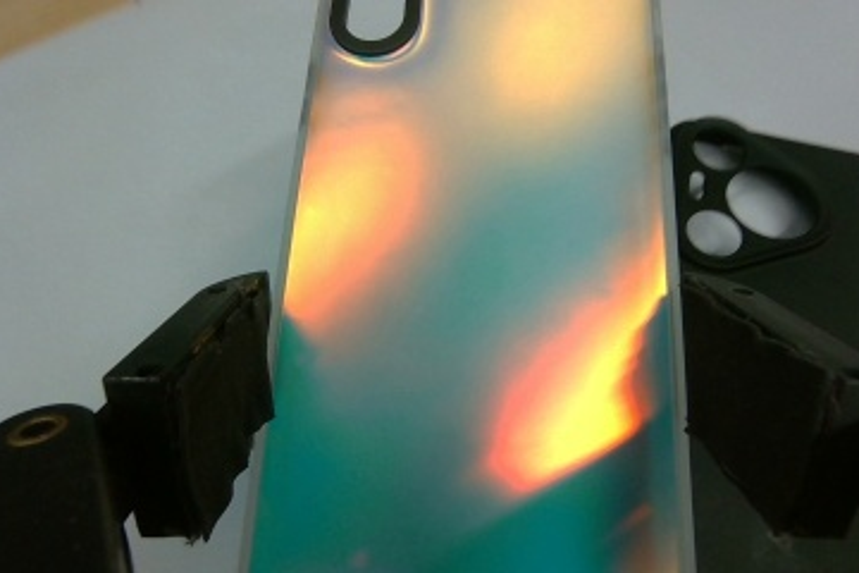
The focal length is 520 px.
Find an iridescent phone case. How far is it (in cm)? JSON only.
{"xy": [473, 442], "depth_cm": 8.2}
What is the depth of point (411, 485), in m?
0.083
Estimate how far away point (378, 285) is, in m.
0.088
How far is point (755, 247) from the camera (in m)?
0.167
